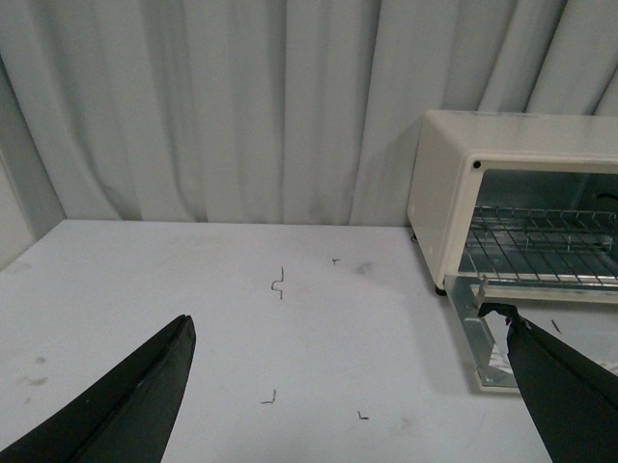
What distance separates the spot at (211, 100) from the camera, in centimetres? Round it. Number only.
54

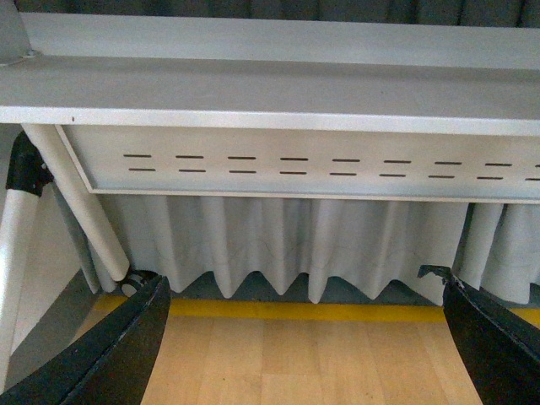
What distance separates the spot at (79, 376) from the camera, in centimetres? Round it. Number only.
6

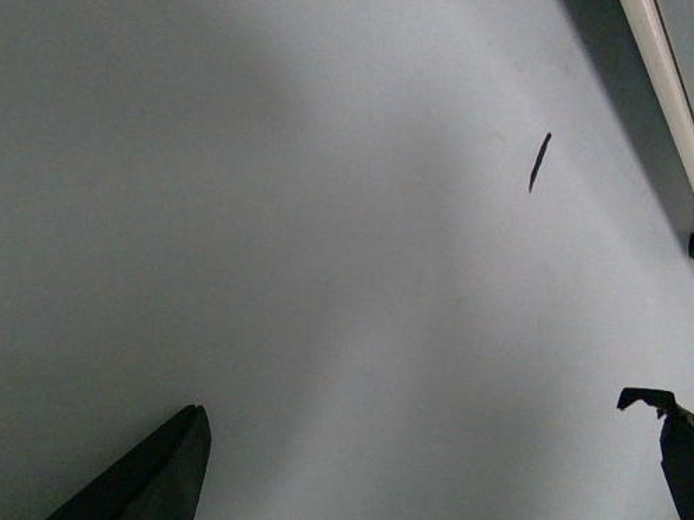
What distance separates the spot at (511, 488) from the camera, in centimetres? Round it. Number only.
18

